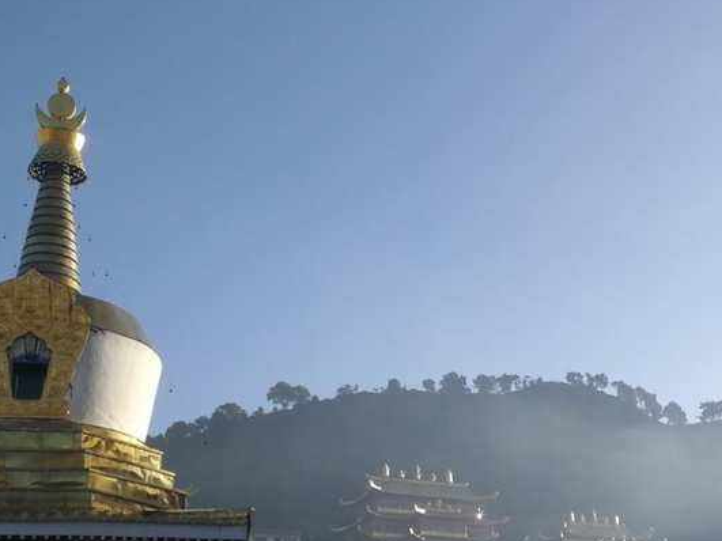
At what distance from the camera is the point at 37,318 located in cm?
2973

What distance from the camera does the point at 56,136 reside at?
116 feet

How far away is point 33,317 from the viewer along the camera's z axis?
97.5 feet

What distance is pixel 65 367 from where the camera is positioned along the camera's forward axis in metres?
29.2

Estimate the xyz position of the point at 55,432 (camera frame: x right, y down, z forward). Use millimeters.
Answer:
(-6836, 3664, 27265)

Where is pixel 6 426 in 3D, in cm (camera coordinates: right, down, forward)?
(-789, 350, 2720)

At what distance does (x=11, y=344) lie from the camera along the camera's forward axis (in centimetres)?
2933

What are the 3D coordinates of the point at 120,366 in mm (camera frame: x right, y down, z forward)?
(-5963, 2412, 30290)

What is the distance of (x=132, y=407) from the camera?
30613 mm

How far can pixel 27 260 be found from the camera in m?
32.8

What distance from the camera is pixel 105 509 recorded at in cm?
2486

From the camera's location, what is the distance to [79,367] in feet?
96.6
